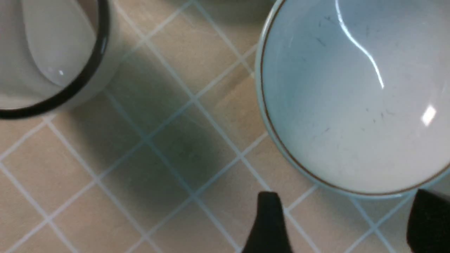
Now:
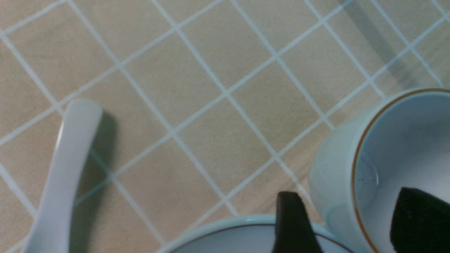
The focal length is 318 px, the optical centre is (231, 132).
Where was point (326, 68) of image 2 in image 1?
out of view
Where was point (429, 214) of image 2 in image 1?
on the gripper
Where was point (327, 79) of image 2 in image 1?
out of view
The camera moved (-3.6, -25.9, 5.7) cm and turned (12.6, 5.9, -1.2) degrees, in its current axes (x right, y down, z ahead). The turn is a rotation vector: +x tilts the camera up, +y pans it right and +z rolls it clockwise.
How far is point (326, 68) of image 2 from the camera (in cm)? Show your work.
In image 1: out of view, so can't triangulate
Estimated depth ≈ 20.1 cm
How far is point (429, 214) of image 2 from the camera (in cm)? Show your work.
In image 1: it moves with the camera, so can't triangulate
Estimated depth ≈ 10.0 cm
